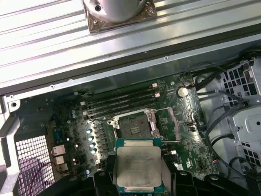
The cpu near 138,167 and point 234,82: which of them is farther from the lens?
Point 234,82.
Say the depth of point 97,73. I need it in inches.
Around 7.4 inches.
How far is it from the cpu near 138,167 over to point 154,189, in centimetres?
Around 2.6 centimetres.
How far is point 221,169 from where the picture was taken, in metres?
Around 0.330 metres.
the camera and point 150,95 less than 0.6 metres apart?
Yes.
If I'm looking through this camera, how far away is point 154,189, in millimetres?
Around 155 millimetres.
